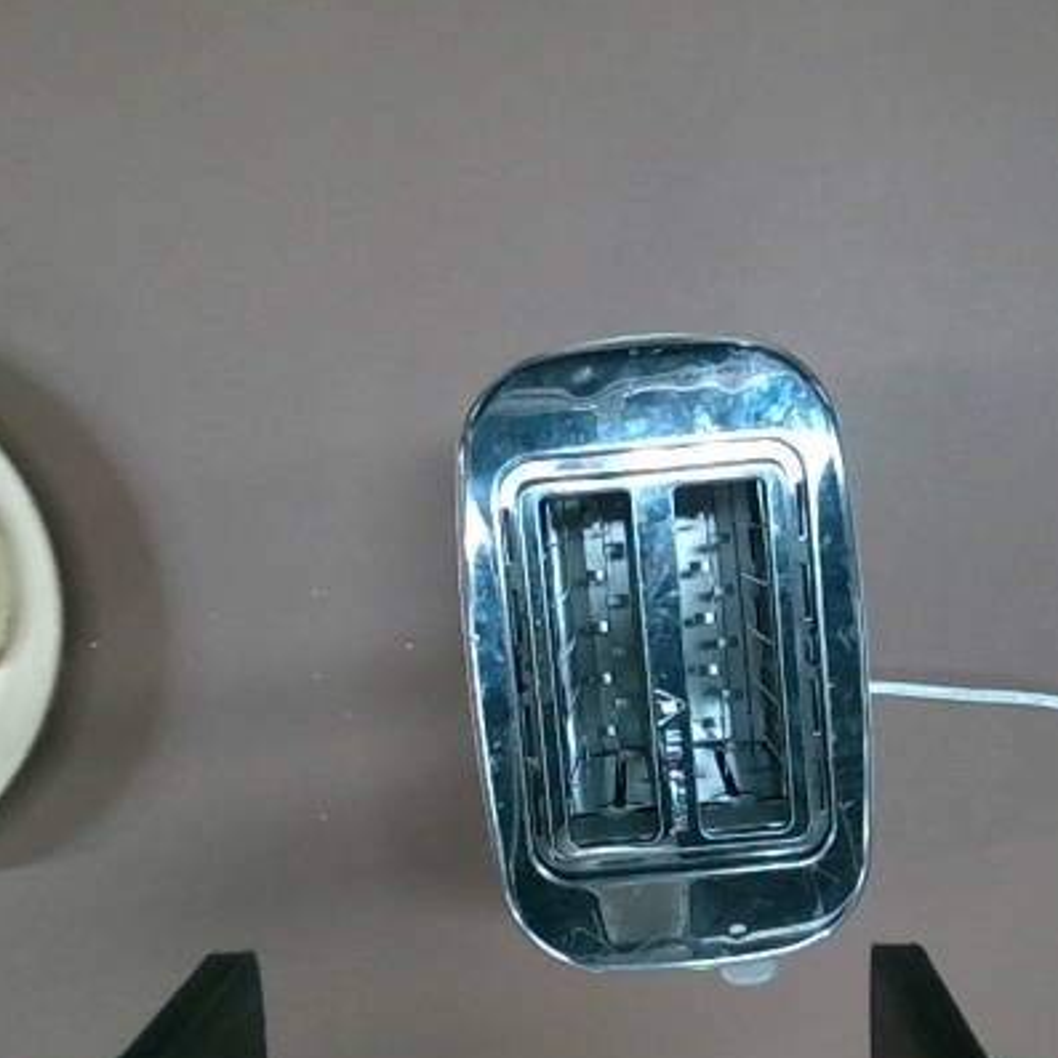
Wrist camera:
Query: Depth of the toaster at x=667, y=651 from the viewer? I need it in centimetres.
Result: The depth is 39.9 cm.
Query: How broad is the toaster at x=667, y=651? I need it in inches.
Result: Probably around 6.0 in.
